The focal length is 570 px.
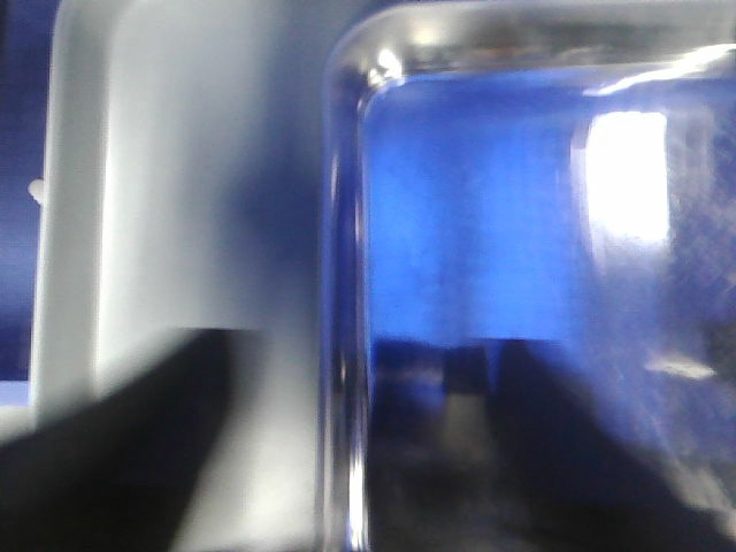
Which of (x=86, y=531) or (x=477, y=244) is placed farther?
(x=477, y=244)

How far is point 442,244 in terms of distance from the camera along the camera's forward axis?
16.2cm

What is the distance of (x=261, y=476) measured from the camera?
160 millimetres

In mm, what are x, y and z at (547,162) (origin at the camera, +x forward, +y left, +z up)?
(162, -55, 25)

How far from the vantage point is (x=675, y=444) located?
0.511 ft

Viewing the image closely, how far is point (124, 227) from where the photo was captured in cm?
16.9

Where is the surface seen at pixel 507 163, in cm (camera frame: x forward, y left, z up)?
(16.3, -4.4, 2.5)

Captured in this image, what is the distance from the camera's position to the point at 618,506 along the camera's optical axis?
0.064 m

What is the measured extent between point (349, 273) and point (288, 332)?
0.025 meters

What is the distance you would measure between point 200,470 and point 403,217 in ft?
0.304

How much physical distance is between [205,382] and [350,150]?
0.293ft

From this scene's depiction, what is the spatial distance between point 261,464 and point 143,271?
0.065 metres

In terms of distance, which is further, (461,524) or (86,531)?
(461,524)

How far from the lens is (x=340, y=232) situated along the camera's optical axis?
162mm

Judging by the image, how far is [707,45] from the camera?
0.507ft

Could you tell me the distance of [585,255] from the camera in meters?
0.160

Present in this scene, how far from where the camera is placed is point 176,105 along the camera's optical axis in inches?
6.72

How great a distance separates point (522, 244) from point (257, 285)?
7.7 cm

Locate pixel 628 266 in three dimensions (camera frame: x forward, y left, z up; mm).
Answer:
(159, -76, -4)

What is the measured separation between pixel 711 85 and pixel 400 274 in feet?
0.333
